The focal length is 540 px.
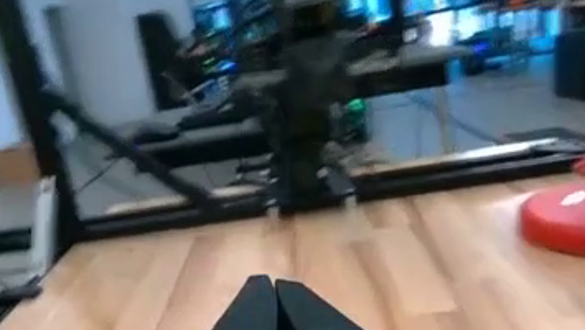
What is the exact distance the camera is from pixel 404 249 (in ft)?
1.965

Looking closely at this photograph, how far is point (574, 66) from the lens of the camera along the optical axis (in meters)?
4.340

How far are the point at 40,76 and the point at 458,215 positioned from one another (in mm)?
587

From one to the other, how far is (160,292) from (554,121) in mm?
3528

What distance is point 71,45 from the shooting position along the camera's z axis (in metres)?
4.764

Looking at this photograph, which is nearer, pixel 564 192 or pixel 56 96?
pixel 564 192

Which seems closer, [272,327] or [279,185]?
[272,327]

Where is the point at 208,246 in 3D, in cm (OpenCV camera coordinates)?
(-11.1, 10.7, 68.8)

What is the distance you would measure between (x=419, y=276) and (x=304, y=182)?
0.264 m

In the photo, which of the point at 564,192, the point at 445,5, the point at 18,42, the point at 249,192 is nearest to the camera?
the point at 564,192

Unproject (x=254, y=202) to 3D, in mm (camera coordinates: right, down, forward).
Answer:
(-57, 54, 774)

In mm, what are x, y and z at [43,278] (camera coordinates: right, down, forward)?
(-330, 149, 665)

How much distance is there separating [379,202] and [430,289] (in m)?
0.263

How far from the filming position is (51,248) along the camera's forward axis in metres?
0.710

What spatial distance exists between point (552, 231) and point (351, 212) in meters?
0.254

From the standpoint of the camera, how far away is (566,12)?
4524 mm

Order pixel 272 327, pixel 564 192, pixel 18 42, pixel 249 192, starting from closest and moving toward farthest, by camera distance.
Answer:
pixel 272 327, pixel 564 192, pixel 18 42, pixel 249 192

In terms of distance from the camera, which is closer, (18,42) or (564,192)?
(564,192)

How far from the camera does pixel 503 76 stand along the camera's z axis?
188.77 inches

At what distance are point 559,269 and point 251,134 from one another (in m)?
0.690

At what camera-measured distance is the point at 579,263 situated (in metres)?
0.523

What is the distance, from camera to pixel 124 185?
843 millimetres

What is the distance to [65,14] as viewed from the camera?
469.1 centimetres
